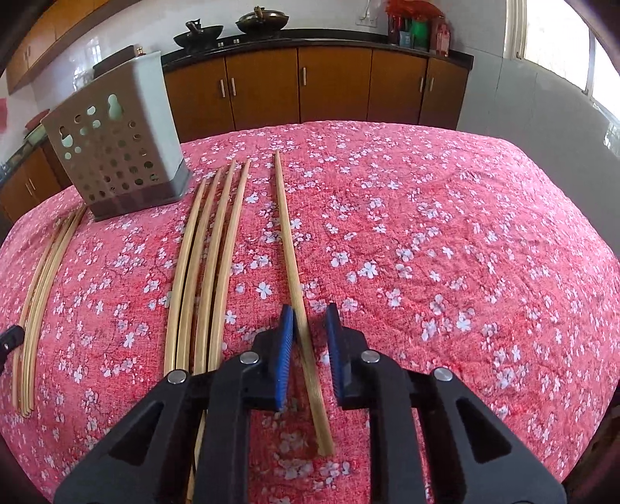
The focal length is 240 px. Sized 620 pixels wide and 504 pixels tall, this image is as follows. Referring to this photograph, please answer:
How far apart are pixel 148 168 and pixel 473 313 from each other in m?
0.276

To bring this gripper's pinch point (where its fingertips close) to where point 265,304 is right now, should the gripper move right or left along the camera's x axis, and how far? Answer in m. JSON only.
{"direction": "left", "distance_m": 0.026}

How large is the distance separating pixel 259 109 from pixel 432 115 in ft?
3.700

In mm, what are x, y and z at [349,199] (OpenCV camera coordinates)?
(34, -44, 195)

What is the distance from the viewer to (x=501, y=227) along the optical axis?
0.176 metres

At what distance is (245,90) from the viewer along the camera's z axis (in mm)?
1027

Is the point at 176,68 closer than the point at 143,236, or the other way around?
the point at 143,236

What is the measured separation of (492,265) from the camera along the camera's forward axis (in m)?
0.147

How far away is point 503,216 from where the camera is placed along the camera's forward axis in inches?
7.32

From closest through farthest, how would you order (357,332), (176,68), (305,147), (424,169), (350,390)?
(350,390) → (357,332) → (424,169) → (305,147) → (176,68)

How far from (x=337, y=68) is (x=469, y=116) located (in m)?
0.979

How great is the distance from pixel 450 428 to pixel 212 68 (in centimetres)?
140.5

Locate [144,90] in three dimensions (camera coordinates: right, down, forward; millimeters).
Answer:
(-124, -122, 116)

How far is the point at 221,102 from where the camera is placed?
3.436 feet

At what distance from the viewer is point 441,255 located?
15.3 centimetres

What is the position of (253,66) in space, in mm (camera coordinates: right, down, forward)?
(-287, -951, 933)

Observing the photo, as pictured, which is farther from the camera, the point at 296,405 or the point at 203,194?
the point at 203,194

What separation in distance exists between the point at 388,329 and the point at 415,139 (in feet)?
0.946

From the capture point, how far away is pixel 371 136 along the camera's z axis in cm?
28.8

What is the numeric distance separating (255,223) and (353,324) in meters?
0.103

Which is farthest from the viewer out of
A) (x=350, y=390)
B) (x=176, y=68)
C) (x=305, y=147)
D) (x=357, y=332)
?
(x=176, y=68)

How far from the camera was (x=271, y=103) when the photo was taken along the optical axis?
3.670 ft

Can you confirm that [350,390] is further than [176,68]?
No

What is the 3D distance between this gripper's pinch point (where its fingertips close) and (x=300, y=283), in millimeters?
23

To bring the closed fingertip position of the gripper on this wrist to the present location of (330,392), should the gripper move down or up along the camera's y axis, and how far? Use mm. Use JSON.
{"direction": "down", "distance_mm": 32}

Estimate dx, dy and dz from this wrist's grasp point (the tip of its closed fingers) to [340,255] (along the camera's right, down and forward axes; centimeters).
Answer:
(1.9, -3.5, 2.6)

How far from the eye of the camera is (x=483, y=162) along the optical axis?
26.9 centimetres
